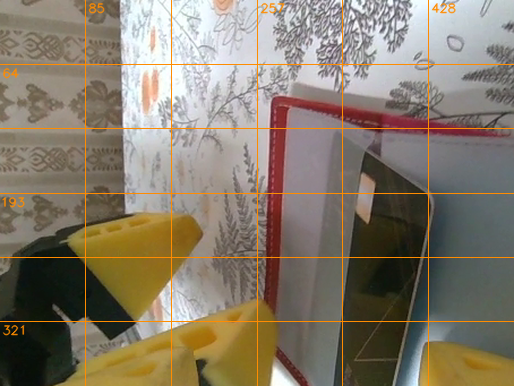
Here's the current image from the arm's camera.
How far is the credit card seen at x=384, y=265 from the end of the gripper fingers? 3.5 cm
